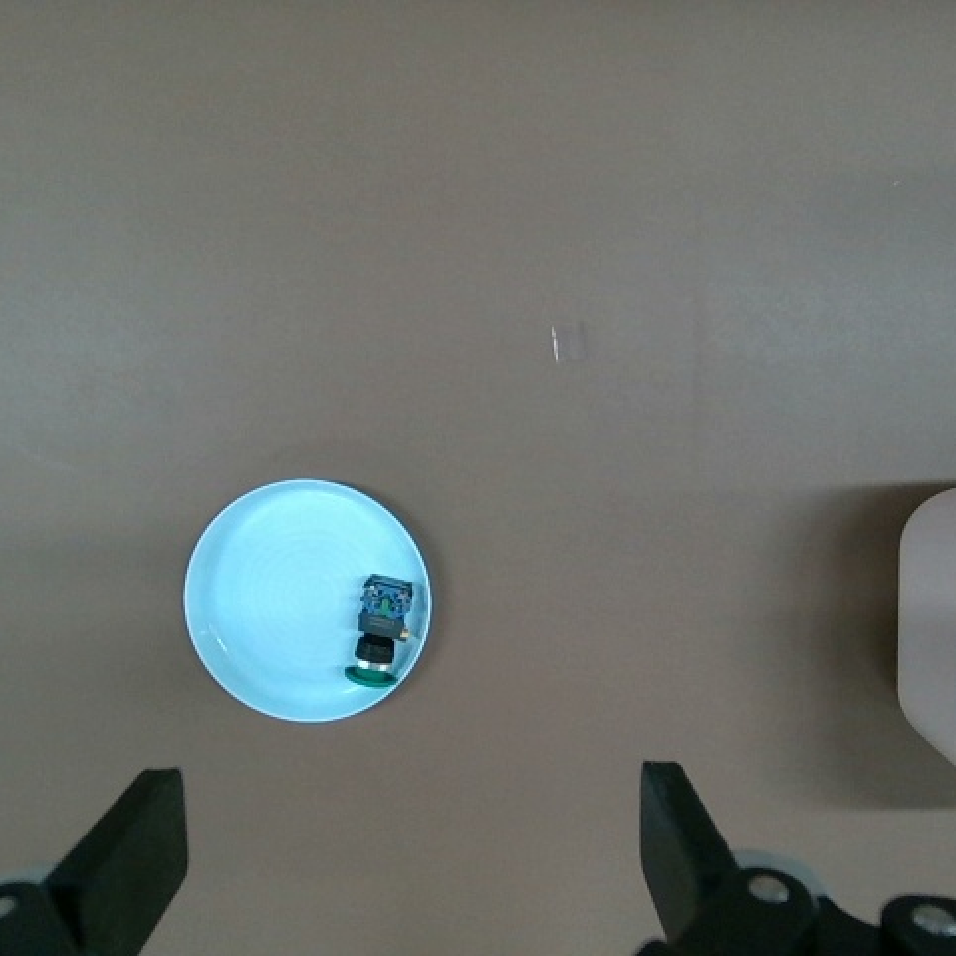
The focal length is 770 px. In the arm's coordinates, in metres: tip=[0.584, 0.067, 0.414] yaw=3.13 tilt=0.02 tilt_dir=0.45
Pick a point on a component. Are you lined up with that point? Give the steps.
Component: at (383, 630)
Where the gripper would land: (466, 513)
Offset right in the image ≈ -0.061 m
Offset up in the image ≈ -0.081 m
Image right, in the arm's axes = (cos(yaw), sin(yaw)) = (cos(3.13), sin(3.13)) = (-1.000, 0.012)
Image up, in the arm's axes = (-sin(yaw), cos(yaw)) = (-0.012, -1.000)
Move = offset right * image right + offset up * image up = -0.061 * (-1.000, 0.012) + (-0.081) * (-0.012, -1.000) = (0.062, 0.080) m
Goal = tip + move = (0.584, 0.067) + (0.062, 0.080) = (0.646, 0.147) m
Length of the move = sqrt(0.062^2 + 0.080^2) = 0.101 m
Lined up (within 0.02 m)? 0.101 >= 0.02, so no
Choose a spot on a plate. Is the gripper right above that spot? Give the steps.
Plate: at (271, 600)
Where the gripper would land: (466, 513)
Offset right in the image ≈ -0.149 m
Offset up in the image ≈ -0.064 m
Image right, in the arm's axes = (cos(yaw), sin(yaw)) = (cos(3.13), sin(3.13)) = (-1.000, 0.012)
Image up, in the arm's axes = (-sin(yaw), cos(yaw)) = (-0.012, -1.000)
Move = offset right * image right + offset up * image up = -0.149 * (-1.000, 0.012) + (-0.064) * (-0.012, -1.000) = (0.150, 0.062) m
Goal = tip + move = (0.584, 0.067) + (0.150, 0.062) = (0.734, 0.129) m
Length of the move = sqrt(0.150^2 + 0.062^2) = 0.162 m
Lined up (within 0.02 m)? 0.162 >= 0.02, so no
